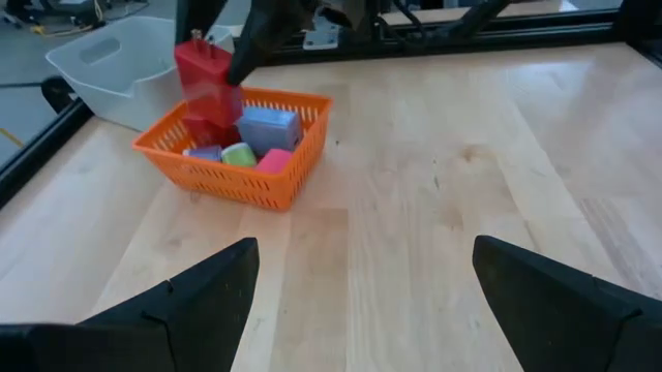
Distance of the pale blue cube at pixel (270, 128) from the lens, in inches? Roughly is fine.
12 in.
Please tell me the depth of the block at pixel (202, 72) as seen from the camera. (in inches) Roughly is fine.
10 in.
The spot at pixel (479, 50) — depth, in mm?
462 mm.
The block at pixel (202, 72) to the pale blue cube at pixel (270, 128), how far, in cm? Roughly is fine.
8 cm.
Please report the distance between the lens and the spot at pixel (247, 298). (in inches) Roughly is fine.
4 in.
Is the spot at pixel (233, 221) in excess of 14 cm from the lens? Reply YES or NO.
YES.
